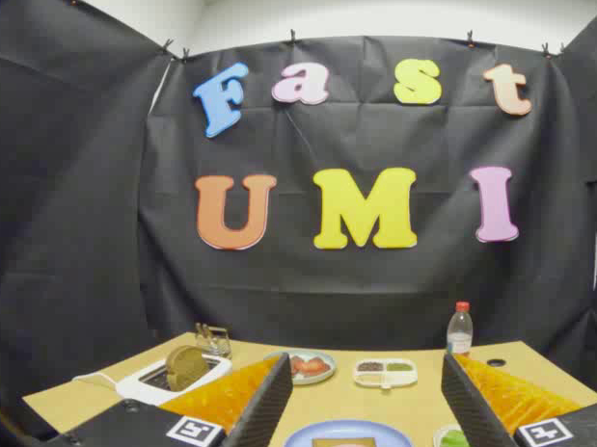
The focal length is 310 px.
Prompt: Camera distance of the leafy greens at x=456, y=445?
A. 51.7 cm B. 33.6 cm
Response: B

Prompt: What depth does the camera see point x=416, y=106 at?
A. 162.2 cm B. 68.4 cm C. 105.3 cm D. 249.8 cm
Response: C

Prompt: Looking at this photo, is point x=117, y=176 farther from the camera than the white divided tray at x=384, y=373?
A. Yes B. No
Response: A

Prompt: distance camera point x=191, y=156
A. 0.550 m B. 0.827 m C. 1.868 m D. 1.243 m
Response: D

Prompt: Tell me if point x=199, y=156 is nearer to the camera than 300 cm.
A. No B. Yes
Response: B

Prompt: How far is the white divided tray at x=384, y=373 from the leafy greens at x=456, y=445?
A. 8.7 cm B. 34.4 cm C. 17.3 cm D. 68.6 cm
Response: B

